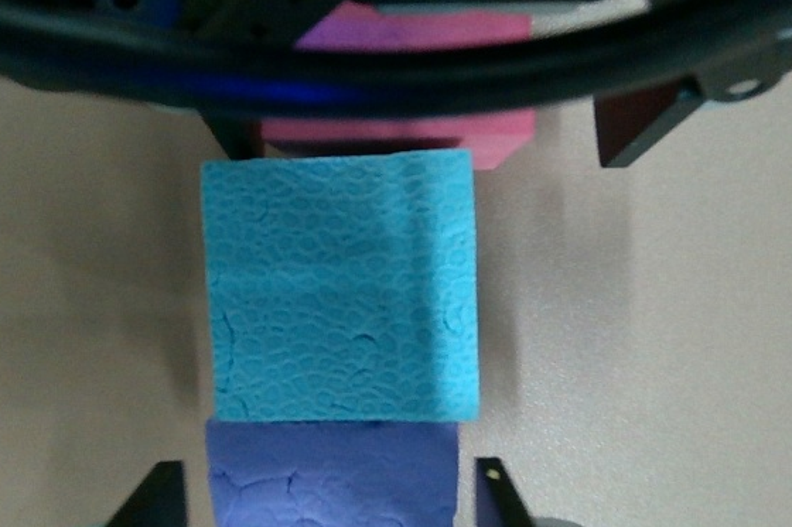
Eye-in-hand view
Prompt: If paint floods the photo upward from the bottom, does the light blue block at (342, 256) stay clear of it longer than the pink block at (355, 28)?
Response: No

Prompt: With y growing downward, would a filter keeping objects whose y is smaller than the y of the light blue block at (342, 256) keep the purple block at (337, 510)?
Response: No

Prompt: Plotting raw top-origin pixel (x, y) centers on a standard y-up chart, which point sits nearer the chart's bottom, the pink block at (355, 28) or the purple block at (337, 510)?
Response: The pink block

